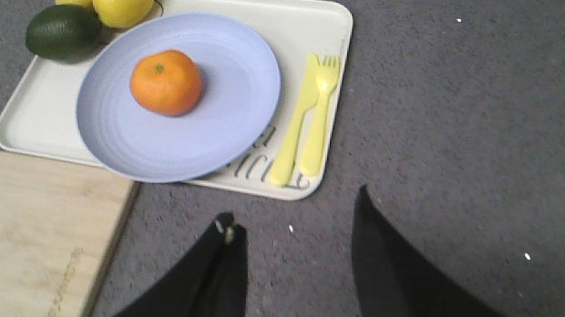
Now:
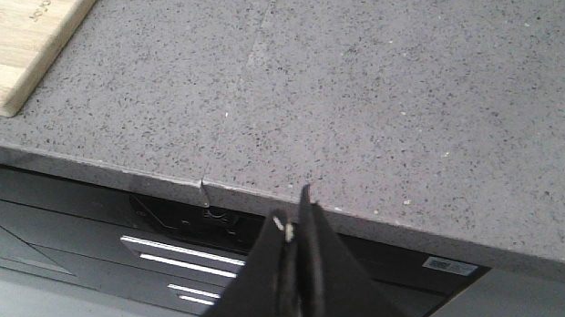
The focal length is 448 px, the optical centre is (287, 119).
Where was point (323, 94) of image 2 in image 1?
out of view
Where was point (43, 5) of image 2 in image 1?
[55, 301]
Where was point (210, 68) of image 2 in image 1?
out of view
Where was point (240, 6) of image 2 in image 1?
hidden
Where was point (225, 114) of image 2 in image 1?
out of view
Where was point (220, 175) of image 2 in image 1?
out of view
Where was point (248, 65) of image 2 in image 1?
out of view
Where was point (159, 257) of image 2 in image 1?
out of view
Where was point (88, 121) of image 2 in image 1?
out of view
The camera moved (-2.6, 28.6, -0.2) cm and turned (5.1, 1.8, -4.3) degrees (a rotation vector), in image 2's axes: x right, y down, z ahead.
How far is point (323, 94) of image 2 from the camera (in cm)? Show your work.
In image 1: out of view, so can't triangulate
Depth ≈ 35.2 cm
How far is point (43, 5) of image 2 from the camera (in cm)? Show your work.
In image 1: (55, 301)
Lens distortion: small
Corrected for the turn = (55, 301) rotated by (-5.1, -1.8, 4.3) degrees = (12, 333)
Disparity in y = 333 − 5 = 328 px
Pixels from centre = 333 − 119 = 214 px
Depth = (focal length × move down − pixels from centre × move ahead) / disparity = (448 × 28.6 − 214 × (-0.2)) / 328 = (12812.8 − (-42.8)) / 328 = 12855.6 / 328 = 39.2 cm
